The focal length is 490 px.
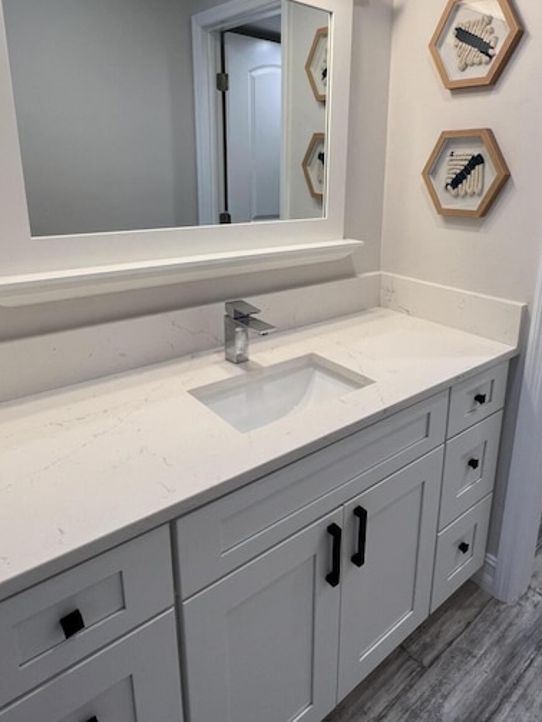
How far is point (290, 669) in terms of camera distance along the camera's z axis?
44.9 inches

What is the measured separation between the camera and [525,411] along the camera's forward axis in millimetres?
1408

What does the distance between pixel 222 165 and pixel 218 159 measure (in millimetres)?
20

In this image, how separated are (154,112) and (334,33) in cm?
62

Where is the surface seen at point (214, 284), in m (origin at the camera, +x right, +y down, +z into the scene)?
(-0.15, -0.23, 1.38)

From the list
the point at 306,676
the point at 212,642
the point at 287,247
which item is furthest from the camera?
the point at 287,247

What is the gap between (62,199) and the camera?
43.0 inches

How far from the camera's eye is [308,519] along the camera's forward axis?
1.03 meters

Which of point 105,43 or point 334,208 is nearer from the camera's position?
point 105,43

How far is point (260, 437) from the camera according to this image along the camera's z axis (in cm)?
97

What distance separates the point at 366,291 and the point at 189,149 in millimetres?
790

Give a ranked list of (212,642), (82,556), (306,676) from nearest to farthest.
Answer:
(82,556) < (212,642) < (306,676)

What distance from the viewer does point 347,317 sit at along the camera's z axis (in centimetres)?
167

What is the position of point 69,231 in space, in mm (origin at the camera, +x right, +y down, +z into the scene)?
(-437, -297, 1109)

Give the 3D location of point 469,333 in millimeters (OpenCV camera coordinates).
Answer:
(634, -96, 1484)

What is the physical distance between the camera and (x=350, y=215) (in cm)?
159

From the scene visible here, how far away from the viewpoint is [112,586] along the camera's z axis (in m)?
0.81

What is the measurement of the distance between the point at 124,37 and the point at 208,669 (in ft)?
4.25

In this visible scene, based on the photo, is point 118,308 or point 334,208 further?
point 334,208

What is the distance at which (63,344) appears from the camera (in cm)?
117

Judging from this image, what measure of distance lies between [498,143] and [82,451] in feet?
4.27

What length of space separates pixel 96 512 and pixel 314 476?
1.32 ft

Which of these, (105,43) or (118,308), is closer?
(105,43)
